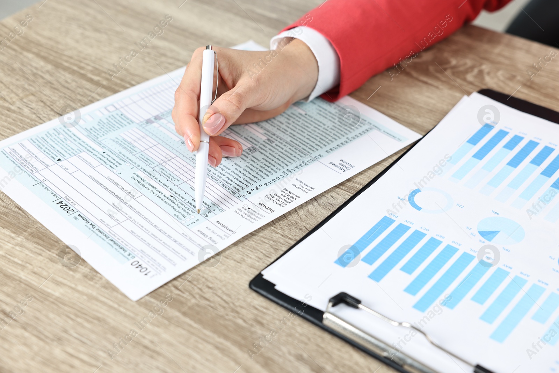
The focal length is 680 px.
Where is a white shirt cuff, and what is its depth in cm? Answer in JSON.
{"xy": [320, 55], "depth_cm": 58.7}
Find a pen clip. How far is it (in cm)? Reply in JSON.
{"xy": [217, 76], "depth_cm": 52.8}
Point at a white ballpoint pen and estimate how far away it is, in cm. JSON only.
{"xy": [201, 117], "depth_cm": 50.4}
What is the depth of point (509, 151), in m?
0.525
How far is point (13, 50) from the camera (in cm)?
62.0
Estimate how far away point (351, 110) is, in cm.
58.7
